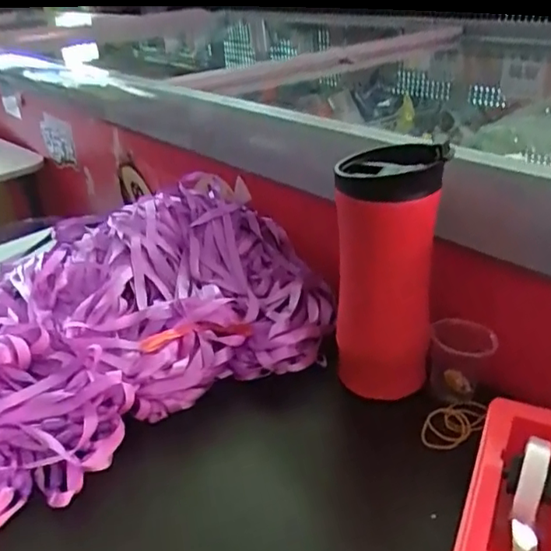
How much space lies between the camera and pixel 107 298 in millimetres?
537

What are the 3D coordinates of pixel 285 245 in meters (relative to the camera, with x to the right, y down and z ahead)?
(0.011, -0.035, 0.674)

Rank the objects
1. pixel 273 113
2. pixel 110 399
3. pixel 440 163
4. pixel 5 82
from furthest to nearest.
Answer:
pixel 5 82, pixel 273 113, pixel 110 399, pixel 440 163

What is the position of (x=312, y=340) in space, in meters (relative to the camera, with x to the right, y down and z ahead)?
(0.032, 0.056, 0.502)

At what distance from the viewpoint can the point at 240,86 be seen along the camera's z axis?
1034 mm

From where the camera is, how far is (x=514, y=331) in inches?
18.02

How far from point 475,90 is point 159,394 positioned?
260.9 cm

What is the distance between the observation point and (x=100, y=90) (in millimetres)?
1084

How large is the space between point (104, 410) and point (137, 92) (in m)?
0.721

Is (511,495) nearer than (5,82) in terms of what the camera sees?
Yes

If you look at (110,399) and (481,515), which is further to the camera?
(110,399)

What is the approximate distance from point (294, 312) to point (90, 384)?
0.623ft

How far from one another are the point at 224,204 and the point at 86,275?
0.174 meters

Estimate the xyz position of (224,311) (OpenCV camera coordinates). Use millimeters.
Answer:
(-44, 32, 505)

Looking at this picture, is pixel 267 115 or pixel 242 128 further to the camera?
pixel 242 128

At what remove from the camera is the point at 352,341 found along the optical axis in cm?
46.0

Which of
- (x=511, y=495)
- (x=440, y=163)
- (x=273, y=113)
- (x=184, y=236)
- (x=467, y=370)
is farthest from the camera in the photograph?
(x=273, y=113)

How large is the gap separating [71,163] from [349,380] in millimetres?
987

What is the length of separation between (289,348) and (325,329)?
0.163 feet

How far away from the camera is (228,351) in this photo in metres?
0.490

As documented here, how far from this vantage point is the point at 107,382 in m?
0.431

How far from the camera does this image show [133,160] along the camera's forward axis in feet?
3.309

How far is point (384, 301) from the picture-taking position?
437mm
